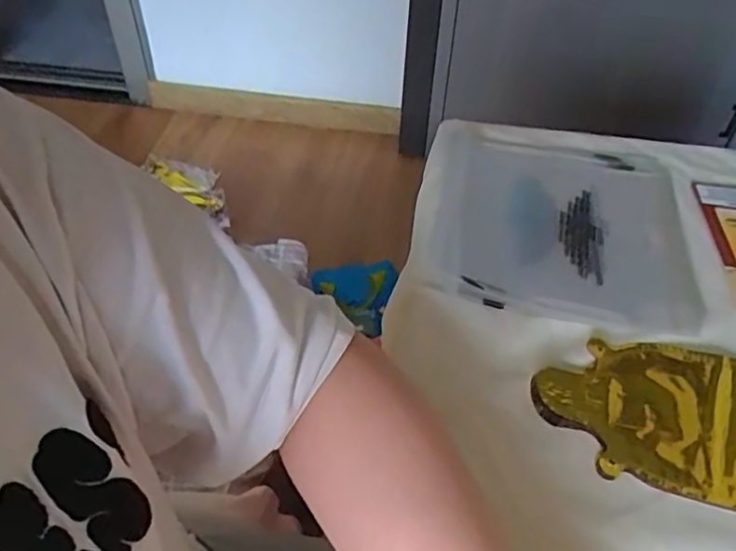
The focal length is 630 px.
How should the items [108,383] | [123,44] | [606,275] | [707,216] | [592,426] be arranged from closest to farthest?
[108,383] < [592,426] < [606,275] < [707,216] < [123,44]

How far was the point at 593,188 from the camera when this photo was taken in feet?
1.927

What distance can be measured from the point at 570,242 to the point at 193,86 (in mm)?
1817

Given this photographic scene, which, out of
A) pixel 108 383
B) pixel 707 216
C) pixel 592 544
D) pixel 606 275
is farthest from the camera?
pixel 707 216

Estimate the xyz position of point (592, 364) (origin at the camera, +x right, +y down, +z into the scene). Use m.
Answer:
(0.163, 0.065, 0.455)

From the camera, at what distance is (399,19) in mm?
1670

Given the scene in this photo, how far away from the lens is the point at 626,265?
53.2 centimetres

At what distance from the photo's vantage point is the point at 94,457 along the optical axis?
0.262 metres

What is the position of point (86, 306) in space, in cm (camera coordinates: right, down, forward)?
(-12.0, 1.3, 26.8)

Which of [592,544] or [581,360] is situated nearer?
[592,544]

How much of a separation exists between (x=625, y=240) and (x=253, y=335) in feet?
1.186

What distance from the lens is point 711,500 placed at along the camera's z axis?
0.393m

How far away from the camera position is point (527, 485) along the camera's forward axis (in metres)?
0.392

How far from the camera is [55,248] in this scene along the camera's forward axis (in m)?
0.253

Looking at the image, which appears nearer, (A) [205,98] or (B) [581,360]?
(B) [581,360]

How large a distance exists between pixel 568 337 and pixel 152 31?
6.222 feet

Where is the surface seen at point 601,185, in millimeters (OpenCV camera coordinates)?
(220, -85, 591)

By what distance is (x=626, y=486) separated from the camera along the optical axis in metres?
0.394

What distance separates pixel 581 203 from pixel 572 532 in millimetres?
310

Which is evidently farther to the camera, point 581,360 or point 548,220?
point 548,220

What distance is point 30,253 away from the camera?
245mm

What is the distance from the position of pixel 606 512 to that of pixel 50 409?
0.316m

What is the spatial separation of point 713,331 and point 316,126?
68.21 inches
